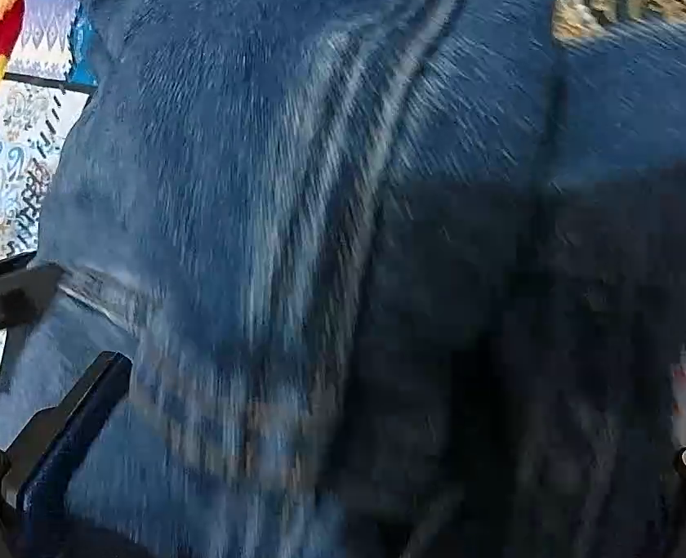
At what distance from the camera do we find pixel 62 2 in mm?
300

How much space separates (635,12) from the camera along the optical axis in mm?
100

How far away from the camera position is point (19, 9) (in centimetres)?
41.4

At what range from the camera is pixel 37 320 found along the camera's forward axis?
14.5 cm

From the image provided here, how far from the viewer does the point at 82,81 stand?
0.310m

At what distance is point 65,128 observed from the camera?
1.030ft
